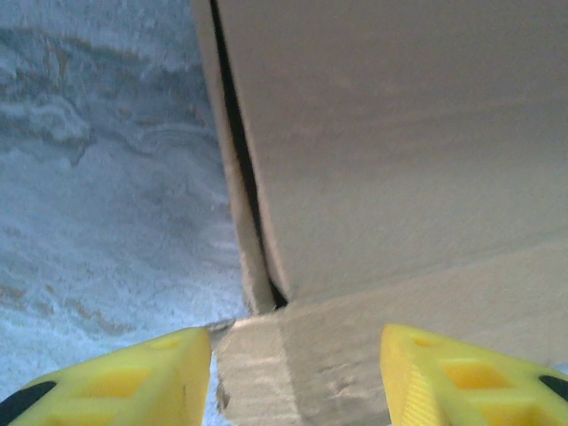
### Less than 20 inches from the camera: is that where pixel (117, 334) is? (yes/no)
yes

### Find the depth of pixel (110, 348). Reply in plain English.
Around 6.8 inches.

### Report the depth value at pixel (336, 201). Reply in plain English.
The camera is 7.9 inches from pixel (336, 201).

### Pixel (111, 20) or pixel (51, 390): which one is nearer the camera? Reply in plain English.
Pixel (51, 390) is closer to the camera.

